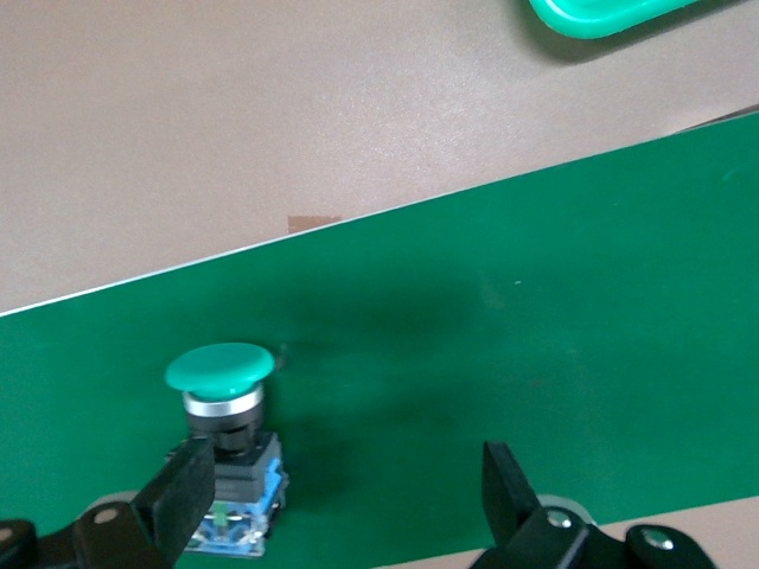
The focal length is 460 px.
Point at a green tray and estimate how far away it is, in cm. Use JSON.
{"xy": [575, 18], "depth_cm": 20.4}
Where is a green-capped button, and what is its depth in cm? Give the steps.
Location: (217, 372)
Endpoints: (166, 371), (270, 371)
Size in pixels = 270 − 166 = 104 px
True size ≈ 3.9 cm
Distance from the camera = focal length × true size / size in pixels = 460 × 3.9 / 104 = 17.2 cm
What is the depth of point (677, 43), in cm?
22.5
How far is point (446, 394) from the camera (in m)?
0.184
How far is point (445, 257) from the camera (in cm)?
17.8
